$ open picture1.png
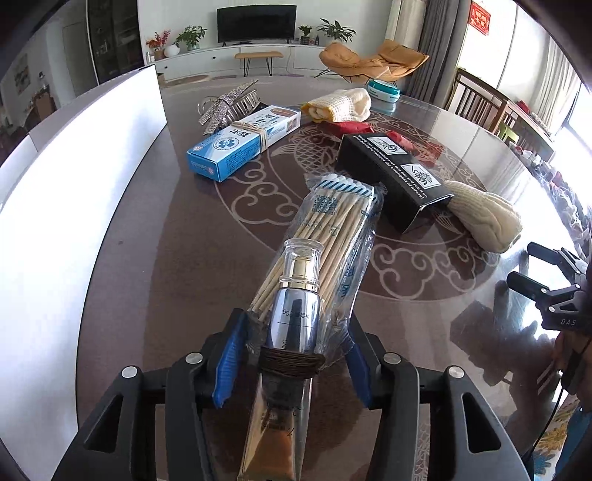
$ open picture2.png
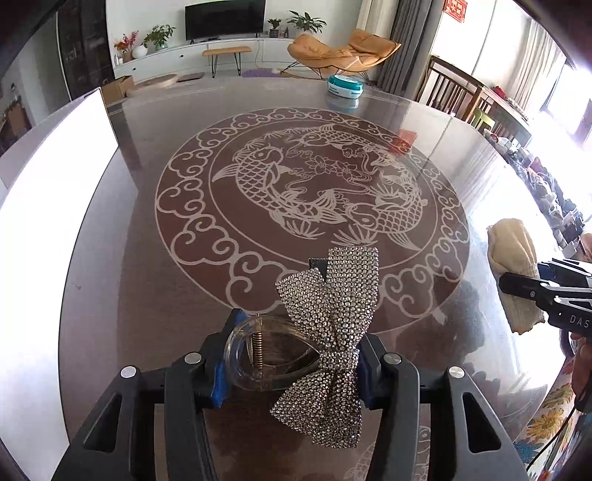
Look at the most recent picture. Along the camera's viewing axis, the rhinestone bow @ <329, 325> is 92 millimeters out.
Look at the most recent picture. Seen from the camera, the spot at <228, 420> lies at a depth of 111 millimeters.
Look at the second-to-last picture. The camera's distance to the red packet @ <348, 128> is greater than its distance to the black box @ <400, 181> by 58 millimeters.
